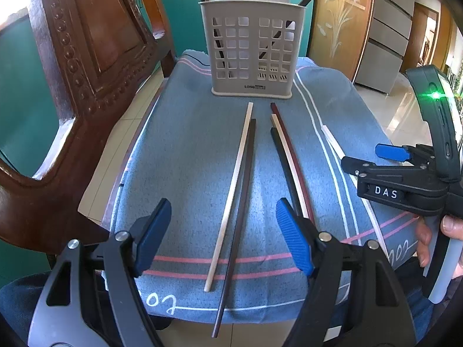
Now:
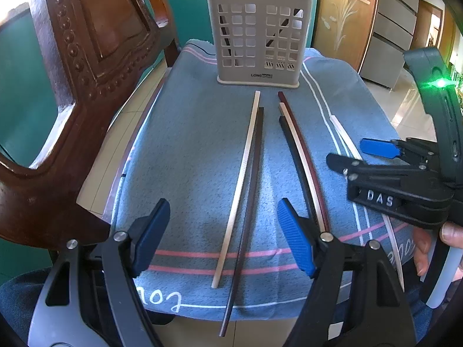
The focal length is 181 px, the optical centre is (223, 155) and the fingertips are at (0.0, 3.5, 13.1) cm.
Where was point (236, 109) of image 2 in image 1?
[229, 120]
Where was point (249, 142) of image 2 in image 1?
[241, 153]
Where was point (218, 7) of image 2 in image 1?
[212, 20]
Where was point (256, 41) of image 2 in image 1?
[249, 53]
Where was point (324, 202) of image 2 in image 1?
[313, 211]
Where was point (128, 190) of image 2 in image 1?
[126, 199]
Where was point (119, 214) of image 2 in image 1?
[118, 222]
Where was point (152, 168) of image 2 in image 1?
[149, 179]
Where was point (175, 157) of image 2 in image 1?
[171, 168]
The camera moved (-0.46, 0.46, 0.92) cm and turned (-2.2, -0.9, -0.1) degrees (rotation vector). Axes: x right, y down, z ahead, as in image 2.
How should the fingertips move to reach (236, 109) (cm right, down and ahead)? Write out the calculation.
Match in image 1: (229, 120)
Lens distortion: small
Without the rotation = (229, 120) rotated by (2.2, 0.9, 0.1) degrees = (232, 113)
Disparity in x = 232 - 236 = -4 px, too small to triangulate
Depth ≈ 23.2 cm
Right of the camera ≈ 1.7 cm
Down from the camera ≈ -6.1 cm
Offset = (right, down, depth) - fingertips = (1.7, -6.1, 23.2) - (0.0, 3.5, 13.1) = (1.7, -9.6, 10.1) cm
Between the fingers? no
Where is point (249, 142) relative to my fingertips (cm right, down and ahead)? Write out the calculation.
Match in image 1: (241, 153)
Lens distortion: small
Without the rotation = (241, 153) rotated by (2.2, 0.9, 0.1) degrees = (244, 146)
Disparity in x = 244 - 249 = -5 px, too small to triangulate
Depth ≈ 18.9 cm
Right of the camera = (x - centre x) × depth / focal length = (249 - 223) × 18.9 / 181 = 2.7 cm
Down from the camera = (y - centre y) × depth / focal length = (142 - 155) × 18.9 / 181 = -1.4 cm
Offset = (right, down, depth) - fingertips = (2.7, -1.4, 18.9) - (0.0, 3.5, 13.1) = (2.7, -4.9, 5.8) cm
Between the fingers? no
